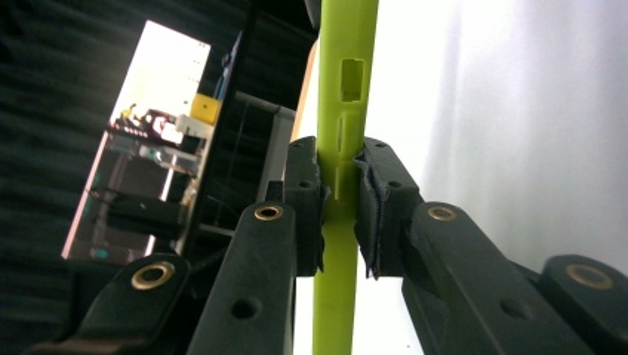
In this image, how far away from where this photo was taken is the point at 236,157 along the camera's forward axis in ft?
6.61

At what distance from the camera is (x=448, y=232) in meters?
0.07

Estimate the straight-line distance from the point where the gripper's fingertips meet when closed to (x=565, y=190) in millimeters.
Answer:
110

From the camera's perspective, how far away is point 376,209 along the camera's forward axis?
85 mm

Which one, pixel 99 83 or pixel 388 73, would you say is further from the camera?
pixel 99 83

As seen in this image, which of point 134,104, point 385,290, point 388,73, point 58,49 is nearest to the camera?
point 385,290

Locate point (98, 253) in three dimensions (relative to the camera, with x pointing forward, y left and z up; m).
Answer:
(1.420, 0.958, -0.339)

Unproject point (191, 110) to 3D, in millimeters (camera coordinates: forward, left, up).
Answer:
(1350, 513, 285)

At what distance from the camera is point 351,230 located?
0.358ft

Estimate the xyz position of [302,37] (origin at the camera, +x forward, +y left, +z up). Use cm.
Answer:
(248.1, 8.4, 108.4)

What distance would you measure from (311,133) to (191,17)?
2159 mm

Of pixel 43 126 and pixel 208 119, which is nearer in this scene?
pixel 208 119

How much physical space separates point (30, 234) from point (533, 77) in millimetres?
2197

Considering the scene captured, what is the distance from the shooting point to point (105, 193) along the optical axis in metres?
1.18

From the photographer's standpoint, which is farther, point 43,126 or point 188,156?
point 43,126

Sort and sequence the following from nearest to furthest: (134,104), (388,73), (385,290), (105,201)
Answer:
1. (385,290)
2. (388,73)
3. (105,201)
4. (134,104)

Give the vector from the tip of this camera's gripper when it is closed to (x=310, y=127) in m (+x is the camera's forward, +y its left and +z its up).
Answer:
(0.370, 0.015, 0.076)

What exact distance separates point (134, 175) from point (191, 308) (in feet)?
5.60

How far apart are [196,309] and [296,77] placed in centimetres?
248.8

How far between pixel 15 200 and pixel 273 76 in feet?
5.46

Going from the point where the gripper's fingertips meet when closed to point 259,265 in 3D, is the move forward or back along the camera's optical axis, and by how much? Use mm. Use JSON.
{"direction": "back", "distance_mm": 50}

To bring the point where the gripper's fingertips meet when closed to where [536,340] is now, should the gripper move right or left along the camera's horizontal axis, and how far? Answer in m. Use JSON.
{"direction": "right", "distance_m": 0.022}

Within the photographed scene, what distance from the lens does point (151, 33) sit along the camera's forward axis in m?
1.63

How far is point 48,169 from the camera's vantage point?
1.69m

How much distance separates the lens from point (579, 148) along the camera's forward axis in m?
0.14

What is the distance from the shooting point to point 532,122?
16.8 centimetres

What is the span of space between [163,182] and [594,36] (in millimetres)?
1696
